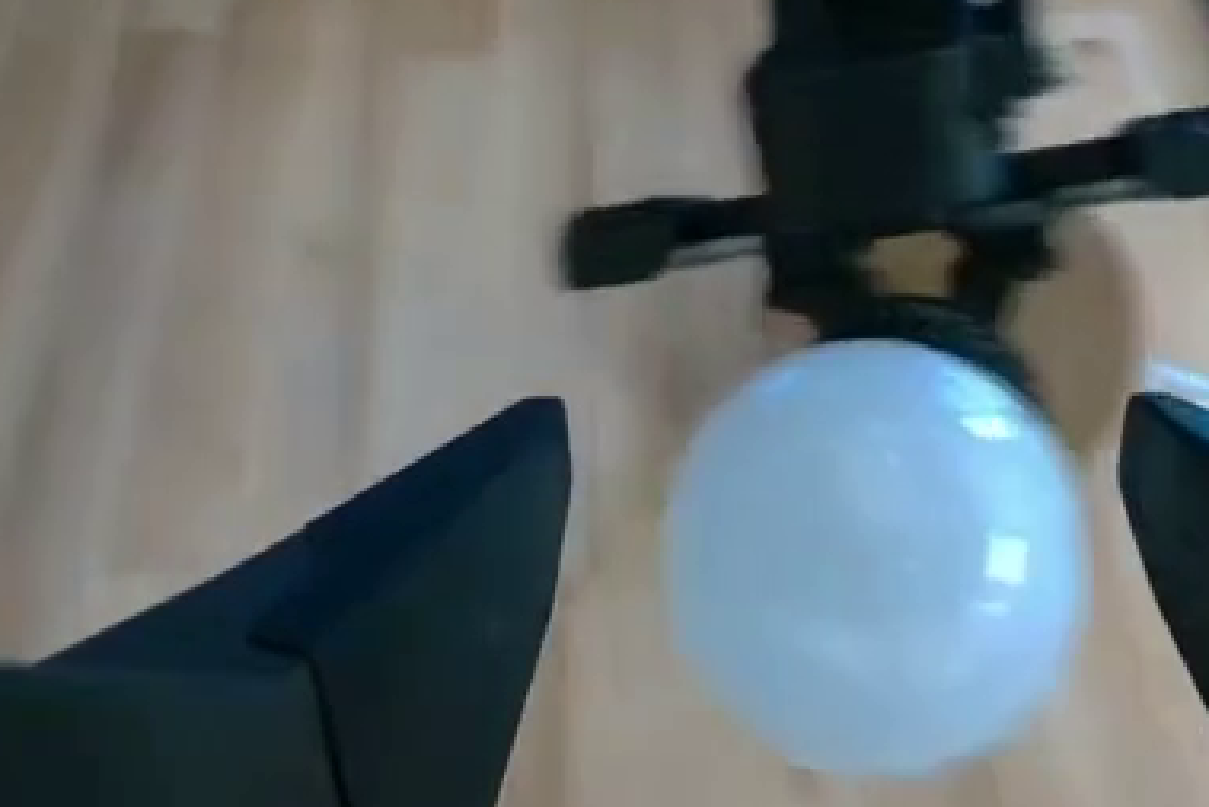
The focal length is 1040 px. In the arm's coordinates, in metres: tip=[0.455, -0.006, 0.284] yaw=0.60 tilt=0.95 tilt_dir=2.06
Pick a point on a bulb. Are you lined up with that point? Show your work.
Bulb: pixel (875, 524)
Where the gripper would land if lowered straight down: (663, 791)
Error right in the image ~ 0.013 m
Error up in the image ~ 0.006 m
Image right, in the arm's axes = (cos(yaw), sin(yaw)) = (cos(0.60), sin(0.60)) = (0.825, 0.565)
Image up, in the arm's axes = (-sin(yaw), cos(yaw)) = (-0.565, 0.825)
Move = error right * image right + error up * image up = 0.013 * (0.825, 0.565) + 0.006 * (-0.565, 0.825) = (0.007, 0.012) m
Goal = tip + move = (0.455, -0.006) + (0.007, 0.012) = (0.462, 0.006) m
Distance to move = sqrt(0.007**2 + 0.012**2) = 0.014 m
Lined up (within 0.02 m)? 0.014 < 0.02, so yes
